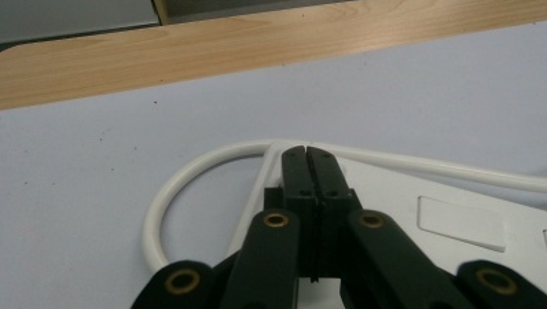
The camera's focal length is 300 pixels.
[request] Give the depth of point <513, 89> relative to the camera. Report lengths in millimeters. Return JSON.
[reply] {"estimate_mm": 186}
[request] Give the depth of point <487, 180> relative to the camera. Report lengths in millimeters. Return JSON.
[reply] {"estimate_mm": 129}
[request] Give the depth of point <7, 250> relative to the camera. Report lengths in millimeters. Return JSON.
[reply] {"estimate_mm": 124}
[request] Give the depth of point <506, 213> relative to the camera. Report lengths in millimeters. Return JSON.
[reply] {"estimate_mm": 110}
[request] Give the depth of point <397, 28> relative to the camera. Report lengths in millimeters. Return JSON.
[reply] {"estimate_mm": 260}
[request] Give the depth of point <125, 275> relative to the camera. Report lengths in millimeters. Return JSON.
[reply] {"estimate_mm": 119}
